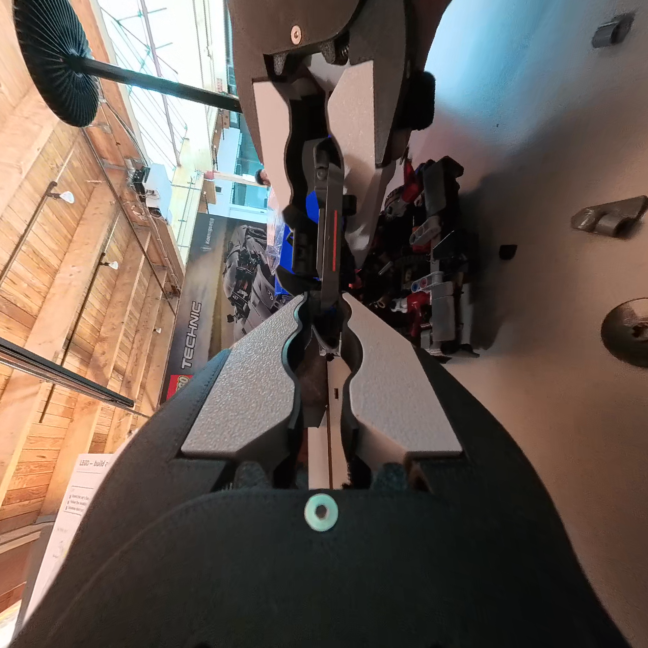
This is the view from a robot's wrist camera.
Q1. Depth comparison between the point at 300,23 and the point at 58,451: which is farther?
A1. point at 58,451

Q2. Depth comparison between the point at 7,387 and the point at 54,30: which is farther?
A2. point at 7,387

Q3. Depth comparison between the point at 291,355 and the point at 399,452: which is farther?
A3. point at 291,355

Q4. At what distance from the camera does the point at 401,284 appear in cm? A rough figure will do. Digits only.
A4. 20

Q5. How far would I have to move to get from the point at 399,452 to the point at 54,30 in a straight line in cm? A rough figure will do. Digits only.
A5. 163

